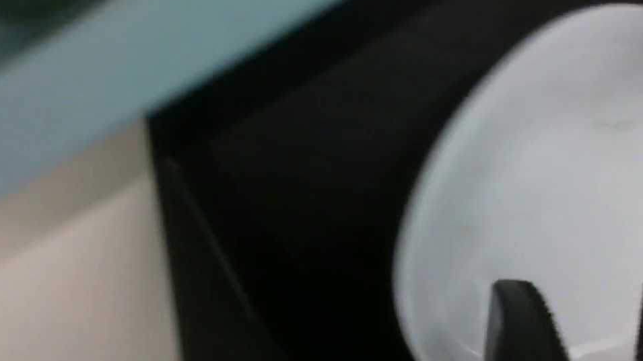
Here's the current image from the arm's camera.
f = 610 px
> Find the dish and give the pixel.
[605, 161]
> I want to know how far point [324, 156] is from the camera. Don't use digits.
one hundred seventy-six millimetres
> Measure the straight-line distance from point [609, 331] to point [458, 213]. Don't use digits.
sixty-six millimetres
